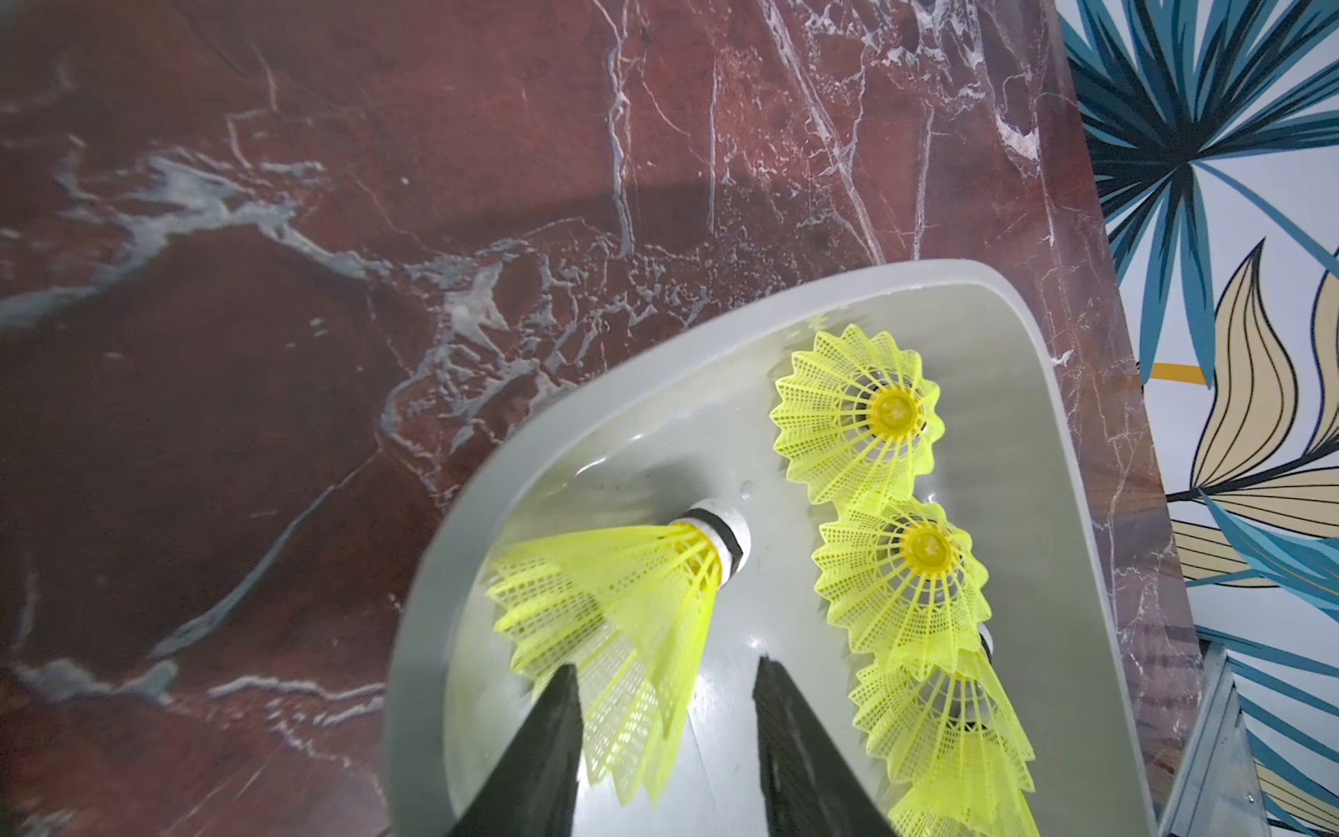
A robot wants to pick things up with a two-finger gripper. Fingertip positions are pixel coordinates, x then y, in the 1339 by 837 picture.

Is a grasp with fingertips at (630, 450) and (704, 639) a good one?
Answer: Yes

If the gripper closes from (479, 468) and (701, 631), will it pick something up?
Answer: No

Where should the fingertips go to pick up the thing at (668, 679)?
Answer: [[589, 787], [662, 486]]

